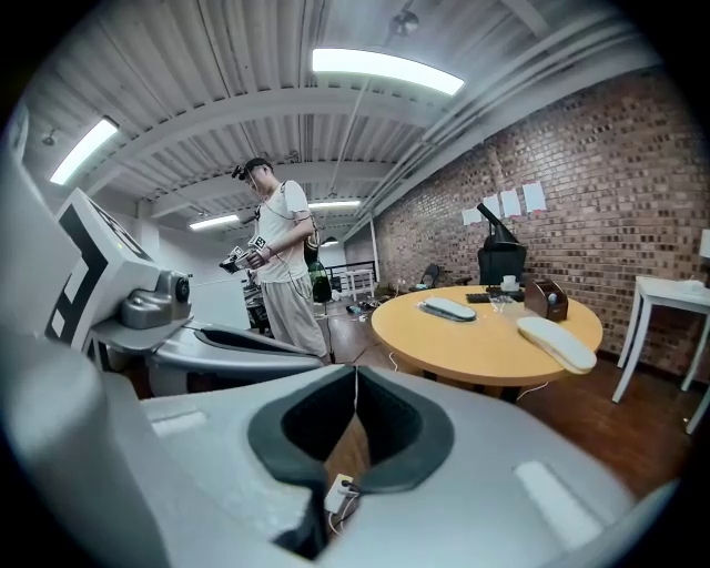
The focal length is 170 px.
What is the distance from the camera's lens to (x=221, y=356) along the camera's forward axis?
0.072m

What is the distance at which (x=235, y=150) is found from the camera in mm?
1782

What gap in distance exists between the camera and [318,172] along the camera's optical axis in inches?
105.96

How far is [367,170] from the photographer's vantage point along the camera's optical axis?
2.901 meters

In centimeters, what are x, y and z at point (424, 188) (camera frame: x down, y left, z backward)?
(-172.9, -122.1, -268.0)

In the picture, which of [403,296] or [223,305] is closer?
[223,305]

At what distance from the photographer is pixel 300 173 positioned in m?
2.603

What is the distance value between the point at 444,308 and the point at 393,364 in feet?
3.735

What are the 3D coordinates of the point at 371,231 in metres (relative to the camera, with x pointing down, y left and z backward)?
(-1.653, -0.449, -5.173)

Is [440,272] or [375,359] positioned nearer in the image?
[375,359]

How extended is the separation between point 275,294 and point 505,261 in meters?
2.028

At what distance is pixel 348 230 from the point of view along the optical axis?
5345mm

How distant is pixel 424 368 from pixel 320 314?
130.99 inches

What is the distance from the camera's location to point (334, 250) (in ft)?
17.570

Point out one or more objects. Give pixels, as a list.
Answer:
- small white power strip (336, 488)

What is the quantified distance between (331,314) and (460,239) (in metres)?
2.742

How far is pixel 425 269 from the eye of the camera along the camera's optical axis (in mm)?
3129

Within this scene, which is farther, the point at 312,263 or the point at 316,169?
the point at 316,169
